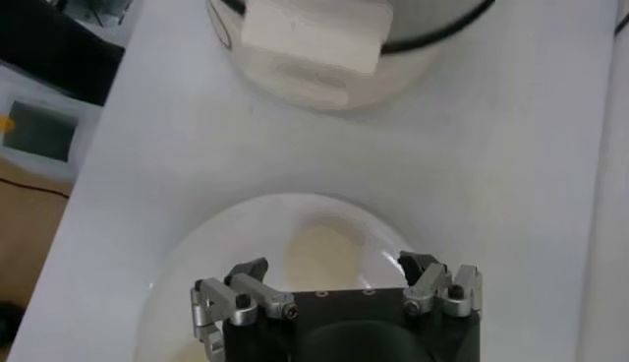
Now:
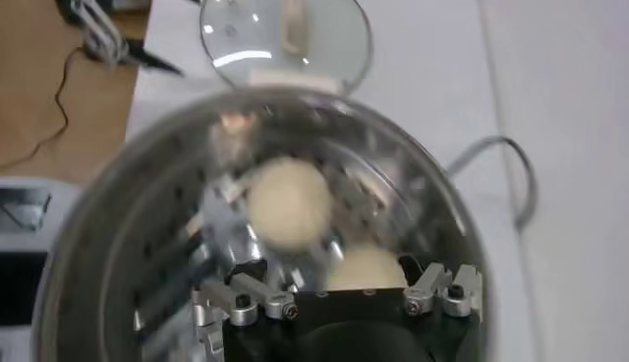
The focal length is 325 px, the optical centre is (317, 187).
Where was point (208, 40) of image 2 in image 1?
out of view
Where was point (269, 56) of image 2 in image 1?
out of view
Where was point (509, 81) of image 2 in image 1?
out of view
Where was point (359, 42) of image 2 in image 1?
out of view
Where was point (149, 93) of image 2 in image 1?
out of view
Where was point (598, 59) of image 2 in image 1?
out of view
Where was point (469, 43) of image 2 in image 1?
out of view
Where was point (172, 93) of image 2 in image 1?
out of view
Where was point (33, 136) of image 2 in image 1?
out of view
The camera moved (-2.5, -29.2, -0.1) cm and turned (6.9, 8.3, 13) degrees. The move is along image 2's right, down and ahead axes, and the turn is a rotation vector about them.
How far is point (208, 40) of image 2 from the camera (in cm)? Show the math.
Match in image 1: out of view, so can't triangulate
Depth by eye ≈ 49.0 cm
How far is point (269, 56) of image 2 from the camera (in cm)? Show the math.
Match in image 1: out of view, so can't triangulate
Depth by eye ≈ 50.3 cm
